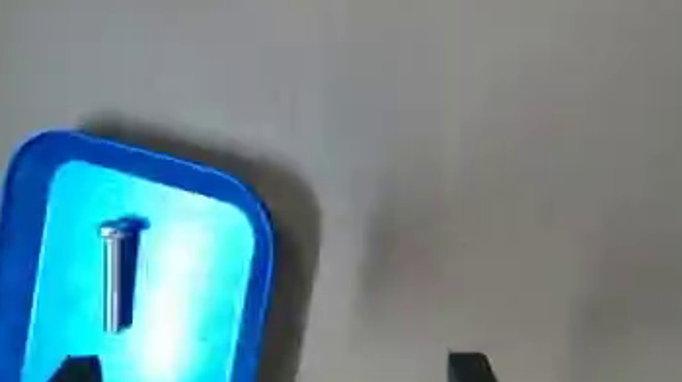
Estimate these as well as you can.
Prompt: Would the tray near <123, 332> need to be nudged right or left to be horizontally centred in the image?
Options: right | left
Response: right

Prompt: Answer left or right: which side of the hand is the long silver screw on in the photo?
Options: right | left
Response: left

